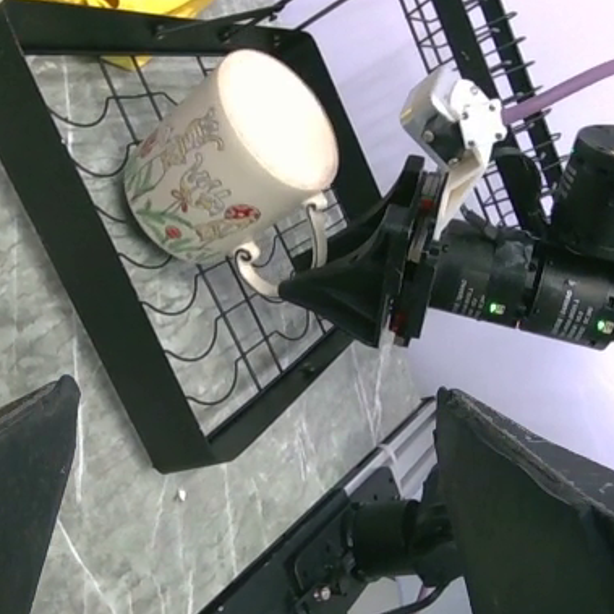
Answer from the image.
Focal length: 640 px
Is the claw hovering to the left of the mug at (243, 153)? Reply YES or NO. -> NO.
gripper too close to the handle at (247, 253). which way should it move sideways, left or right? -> right
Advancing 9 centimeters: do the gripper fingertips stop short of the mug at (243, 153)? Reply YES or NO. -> YES.
